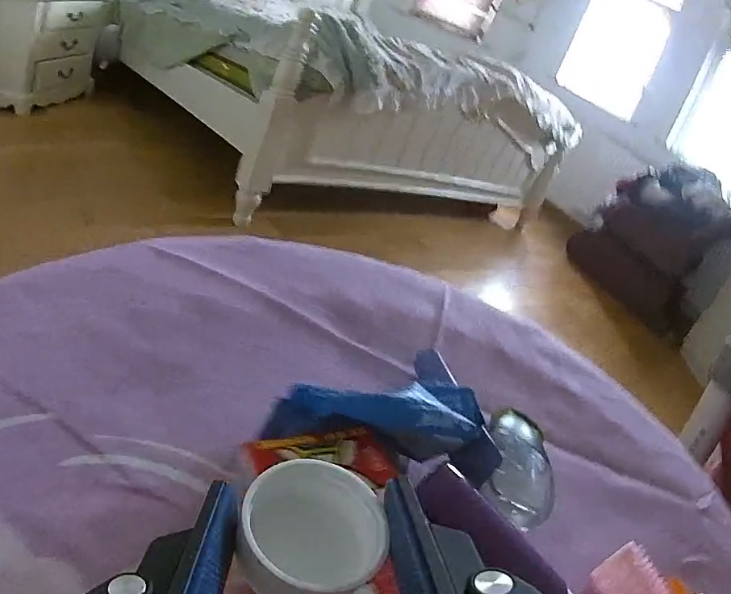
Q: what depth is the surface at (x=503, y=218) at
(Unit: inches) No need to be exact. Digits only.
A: 111
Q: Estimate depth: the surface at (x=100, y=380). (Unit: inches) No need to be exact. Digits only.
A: 7
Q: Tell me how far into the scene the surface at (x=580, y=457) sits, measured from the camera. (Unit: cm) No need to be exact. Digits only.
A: 27
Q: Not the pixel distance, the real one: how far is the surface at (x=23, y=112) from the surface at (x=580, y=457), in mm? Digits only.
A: 2474
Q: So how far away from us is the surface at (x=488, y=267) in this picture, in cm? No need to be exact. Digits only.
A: 214
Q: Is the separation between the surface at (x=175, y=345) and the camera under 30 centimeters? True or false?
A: True
